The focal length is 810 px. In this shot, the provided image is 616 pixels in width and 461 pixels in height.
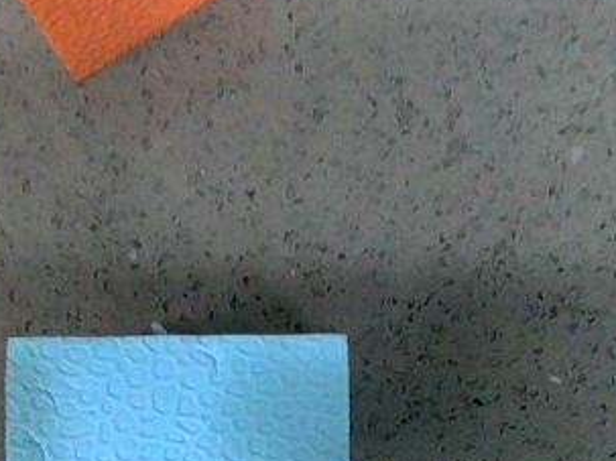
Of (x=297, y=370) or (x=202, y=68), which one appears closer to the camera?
(x=297, y=370)

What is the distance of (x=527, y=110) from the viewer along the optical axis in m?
0.212

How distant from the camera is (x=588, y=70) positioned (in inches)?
8.47

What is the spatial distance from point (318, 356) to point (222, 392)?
1.7 centimetres

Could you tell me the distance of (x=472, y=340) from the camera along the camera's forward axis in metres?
0.199

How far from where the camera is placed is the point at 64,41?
0.187 m

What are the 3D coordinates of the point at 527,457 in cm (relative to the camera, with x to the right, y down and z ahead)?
(5.2, 5.5, 19.4)

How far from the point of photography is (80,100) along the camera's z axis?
0.207 m

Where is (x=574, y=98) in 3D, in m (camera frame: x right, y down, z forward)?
(0.065, -0.032, 0.213)

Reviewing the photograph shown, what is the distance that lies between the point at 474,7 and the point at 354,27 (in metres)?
0.031

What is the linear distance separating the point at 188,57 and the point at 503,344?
0.348 ft

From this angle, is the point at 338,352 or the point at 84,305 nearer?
the point at 338,352

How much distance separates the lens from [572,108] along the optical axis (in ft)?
0.698

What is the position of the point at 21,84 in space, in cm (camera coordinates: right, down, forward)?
(-7.3, -3.7, 20.7)

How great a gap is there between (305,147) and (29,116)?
0.231ft

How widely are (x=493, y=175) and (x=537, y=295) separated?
1.24 inches

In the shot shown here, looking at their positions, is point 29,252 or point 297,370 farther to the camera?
point 29,252

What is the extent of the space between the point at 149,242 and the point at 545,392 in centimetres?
10.3

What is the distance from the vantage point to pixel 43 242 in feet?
0.652

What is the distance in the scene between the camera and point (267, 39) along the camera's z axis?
0.213 metres

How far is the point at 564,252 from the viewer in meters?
0.205
